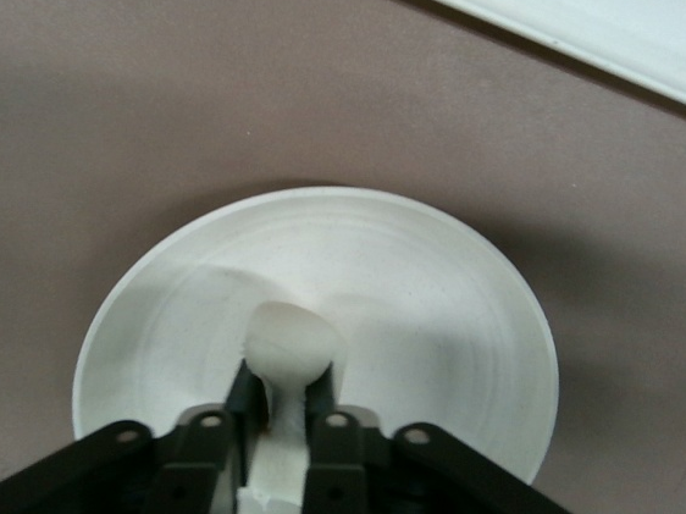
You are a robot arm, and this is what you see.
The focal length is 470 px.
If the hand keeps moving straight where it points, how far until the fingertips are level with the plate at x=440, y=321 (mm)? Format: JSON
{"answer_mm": 33}
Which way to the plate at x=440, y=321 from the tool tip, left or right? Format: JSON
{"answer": "right"}
